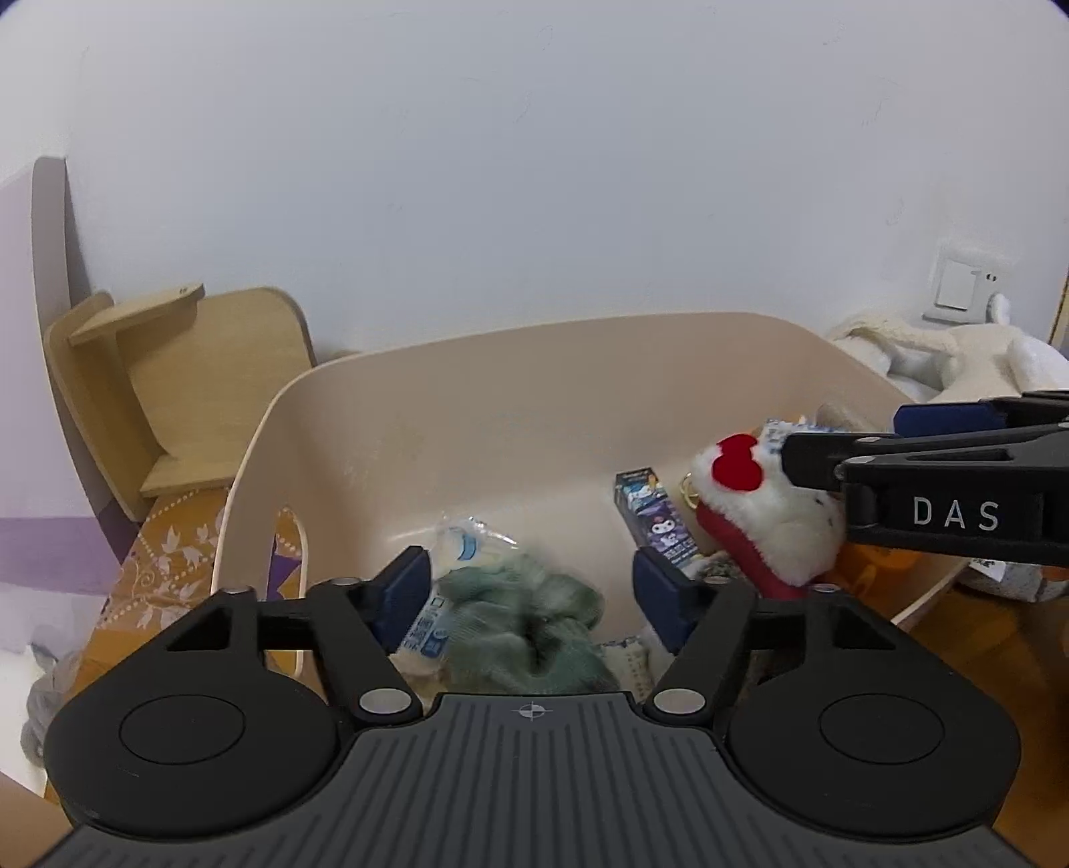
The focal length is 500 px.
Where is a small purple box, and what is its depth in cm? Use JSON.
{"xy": [651, 514], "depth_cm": 28.5}
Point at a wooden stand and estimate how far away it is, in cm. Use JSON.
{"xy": [174, 387], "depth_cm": 30.6}
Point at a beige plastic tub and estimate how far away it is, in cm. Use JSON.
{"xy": [467, 414], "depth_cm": 27.3}
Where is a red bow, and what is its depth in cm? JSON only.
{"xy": [736, 463], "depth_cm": 19.8}
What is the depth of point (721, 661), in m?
0.070
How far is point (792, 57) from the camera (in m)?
0.258
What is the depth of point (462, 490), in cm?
29.9
